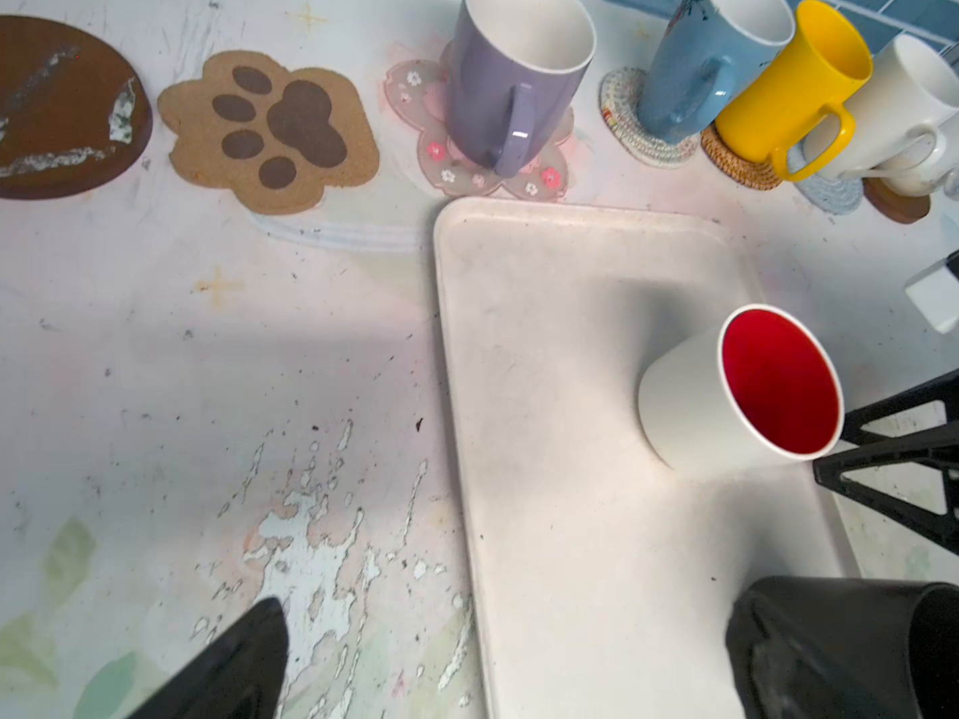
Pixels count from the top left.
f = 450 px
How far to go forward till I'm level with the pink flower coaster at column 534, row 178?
30.4 cm
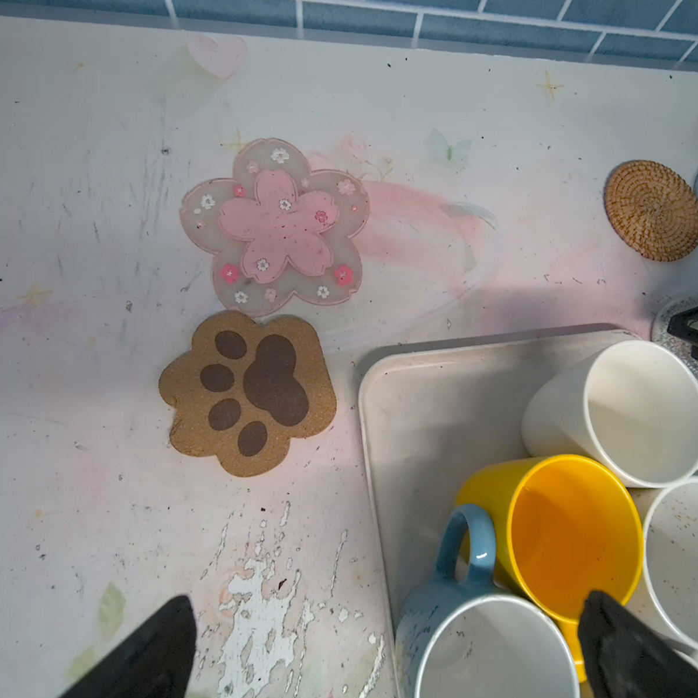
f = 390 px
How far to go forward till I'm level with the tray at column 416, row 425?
20.3 cm
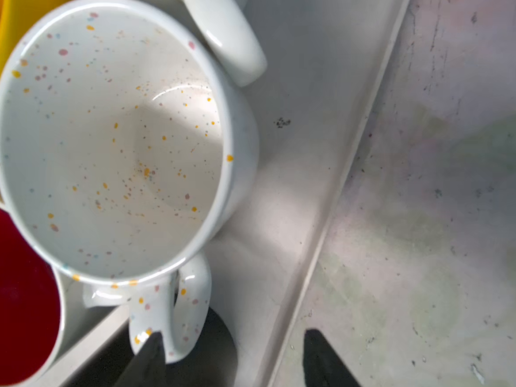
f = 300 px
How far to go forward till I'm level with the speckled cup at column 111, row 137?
9.6 cm
